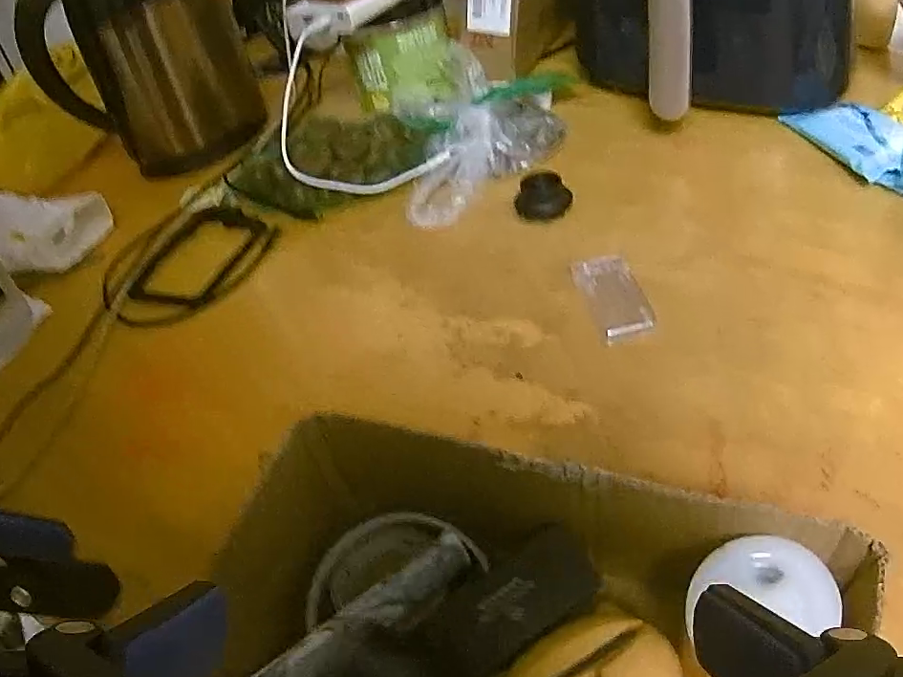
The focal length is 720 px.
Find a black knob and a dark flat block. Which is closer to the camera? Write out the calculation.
Black knob: at (542, 198), depth ≈ 48.0 cm
Dark flat block: at (521, 600), depth ≈ 26.9 cm
Compare the depths: 26.9 < 48.0
Closer to the camera: dark flat block
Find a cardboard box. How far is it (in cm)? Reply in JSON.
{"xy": [569, 490], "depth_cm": 26.9}
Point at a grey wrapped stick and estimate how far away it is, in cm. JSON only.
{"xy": [353, 618], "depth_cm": 26.5}
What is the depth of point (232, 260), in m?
0.520
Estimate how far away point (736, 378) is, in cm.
36.8
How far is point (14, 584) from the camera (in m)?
0.163
